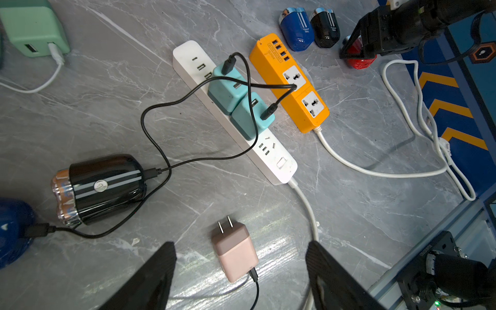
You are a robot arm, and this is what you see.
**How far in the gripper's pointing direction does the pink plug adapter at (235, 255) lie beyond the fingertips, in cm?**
About 6.3 centimeters

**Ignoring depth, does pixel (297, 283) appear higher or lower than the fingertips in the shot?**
Lower

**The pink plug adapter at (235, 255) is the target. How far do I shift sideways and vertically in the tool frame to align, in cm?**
Left 0.7 centimeters, down 9.7 centimeters

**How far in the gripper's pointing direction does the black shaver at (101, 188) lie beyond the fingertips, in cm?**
About 6.7 centimeters

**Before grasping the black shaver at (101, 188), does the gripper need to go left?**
Yes

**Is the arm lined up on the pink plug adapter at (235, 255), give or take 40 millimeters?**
No

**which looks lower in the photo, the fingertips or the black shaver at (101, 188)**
The fingertips

